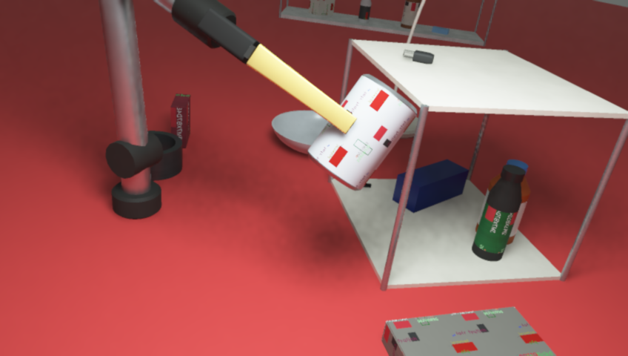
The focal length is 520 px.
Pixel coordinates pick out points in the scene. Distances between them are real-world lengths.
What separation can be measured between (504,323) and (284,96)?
854 millimetres

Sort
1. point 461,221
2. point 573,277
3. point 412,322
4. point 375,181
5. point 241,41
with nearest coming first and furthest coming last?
point 241,41, point 412,322, point 573,277, point 461,221, point 375,181

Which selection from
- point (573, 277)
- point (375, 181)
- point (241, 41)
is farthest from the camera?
point (375, 181)

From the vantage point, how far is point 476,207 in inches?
35.18

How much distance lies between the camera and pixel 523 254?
780 mm

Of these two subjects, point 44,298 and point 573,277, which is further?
point 573,277

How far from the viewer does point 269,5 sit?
2443 millimetres

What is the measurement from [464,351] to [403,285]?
0.142 meters

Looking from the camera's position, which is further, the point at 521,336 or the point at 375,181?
the point at 375,181

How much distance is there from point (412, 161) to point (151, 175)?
18.24 inches

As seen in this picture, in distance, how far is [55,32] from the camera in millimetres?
1588

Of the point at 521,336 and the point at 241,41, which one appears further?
the point at 521,336

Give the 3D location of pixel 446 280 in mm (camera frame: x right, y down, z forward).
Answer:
(180, 139, 699)

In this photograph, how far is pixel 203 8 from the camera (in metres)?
0.582

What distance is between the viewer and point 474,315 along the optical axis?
1.989 feet

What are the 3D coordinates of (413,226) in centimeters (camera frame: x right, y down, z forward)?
(15.7, 7.6, 81.2)

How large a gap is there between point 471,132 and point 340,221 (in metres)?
0.572

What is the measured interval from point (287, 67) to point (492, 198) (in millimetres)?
364

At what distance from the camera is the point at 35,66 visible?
4.227ft

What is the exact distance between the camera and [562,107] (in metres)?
0.616

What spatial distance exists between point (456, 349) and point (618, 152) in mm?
328

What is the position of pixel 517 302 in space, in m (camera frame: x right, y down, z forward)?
(0.270, 0.165, 0.686)

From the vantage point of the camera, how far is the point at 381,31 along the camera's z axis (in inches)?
86.66
